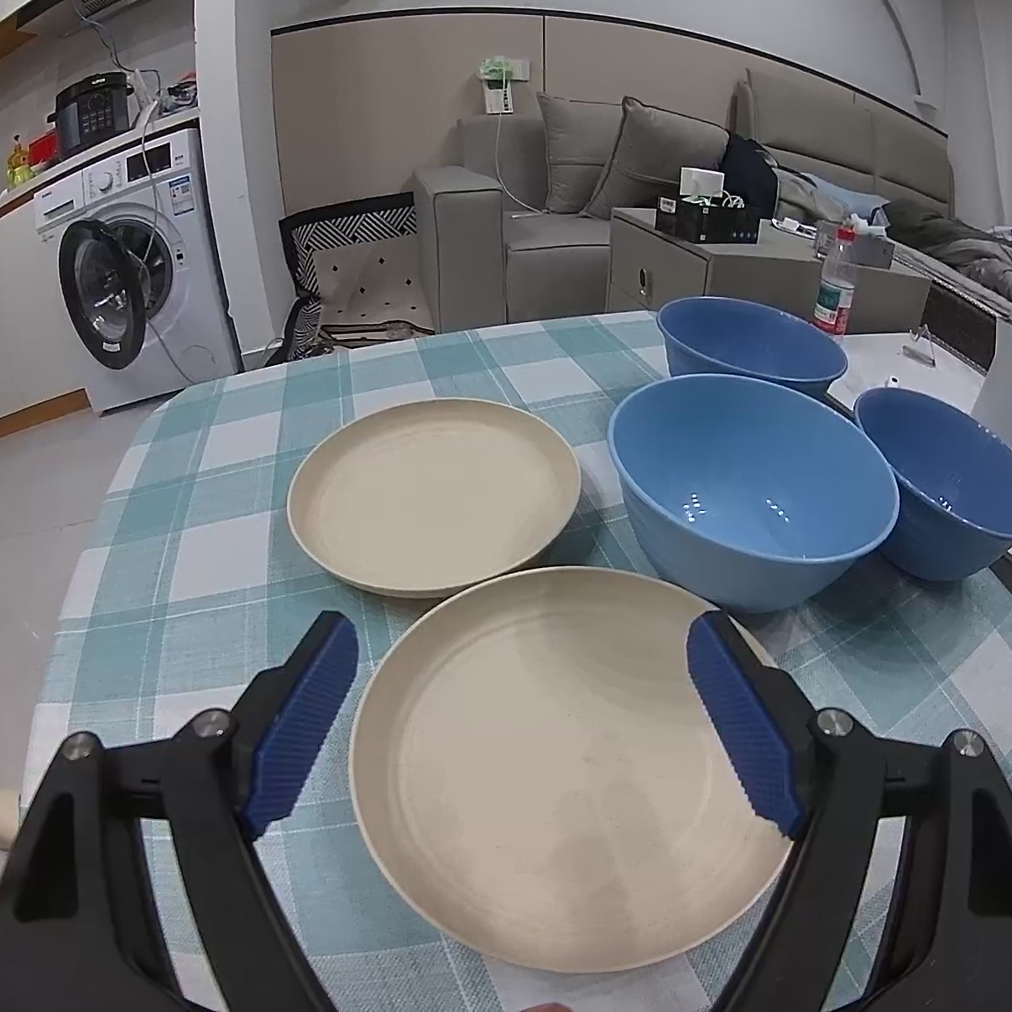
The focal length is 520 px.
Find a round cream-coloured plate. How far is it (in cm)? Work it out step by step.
Pixel: (430, 498)
Edge pixels: (302, 546), (566, 443)
Size in pixels = sqrt((566 - 302)**2 + (546 - 443)**2) = 283 px
True size ~ 19.5 cm
Distance from the camera = focal length * true size / size in pixels = 520 * 19.5 / 283 = 35.8 cm
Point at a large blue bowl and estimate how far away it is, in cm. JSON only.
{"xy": [757, 494], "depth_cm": 32.2}
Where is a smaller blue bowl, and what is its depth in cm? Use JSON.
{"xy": [724, 336], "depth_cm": 45.5}
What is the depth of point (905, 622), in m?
0.26
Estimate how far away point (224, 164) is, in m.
1.09
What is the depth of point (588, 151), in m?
1.52
